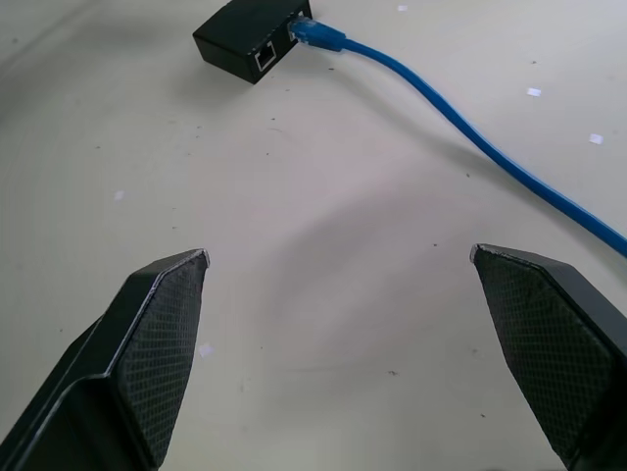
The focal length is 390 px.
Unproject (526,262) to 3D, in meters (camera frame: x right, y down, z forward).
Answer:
(0.045, 0.006, 0.079)

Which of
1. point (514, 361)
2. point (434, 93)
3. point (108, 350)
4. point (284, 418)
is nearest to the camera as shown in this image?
point (108, 350)

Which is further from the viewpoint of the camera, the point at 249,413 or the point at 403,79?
the point at 403,79

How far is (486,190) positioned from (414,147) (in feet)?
0.123

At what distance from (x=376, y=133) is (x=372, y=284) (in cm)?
7.7

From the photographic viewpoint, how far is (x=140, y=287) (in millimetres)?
72

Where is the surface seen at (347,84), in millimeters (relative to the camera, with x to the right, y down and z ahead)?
(20, -80, 205)

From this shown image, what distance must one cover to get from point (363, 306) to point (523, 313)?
0.243 feet

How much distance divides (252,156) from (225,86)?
5.7 centimetres

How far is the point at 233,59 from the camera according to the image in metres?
0.215

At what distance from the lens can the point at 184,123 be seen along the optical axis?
0.220 metres

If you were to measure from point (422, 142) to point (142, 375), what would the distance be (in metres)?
0.156

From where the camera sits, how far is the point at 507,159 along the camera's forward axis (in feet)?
0.537

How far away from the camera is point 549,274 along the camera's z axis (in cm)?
7.3

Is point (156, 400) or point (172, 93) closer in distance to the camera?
point (156, 400)

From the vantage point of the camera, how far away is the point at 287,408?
13.4 centimetres

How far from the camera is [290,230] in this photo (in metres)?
0.174

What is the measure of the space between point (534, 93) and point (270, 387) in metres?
0.174

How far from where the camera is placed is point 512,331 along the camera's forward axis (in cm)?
8.4

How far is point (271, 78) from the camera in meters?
0.221

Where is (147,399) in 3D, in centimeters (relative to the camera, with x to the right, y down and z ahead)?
(-2.7, 2.8, 6.5)

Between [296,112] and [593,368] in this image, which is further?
[296,112]

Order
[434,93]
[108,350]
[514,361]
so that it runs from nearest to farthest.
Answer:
[108,350]
[514,361]
[434,93]
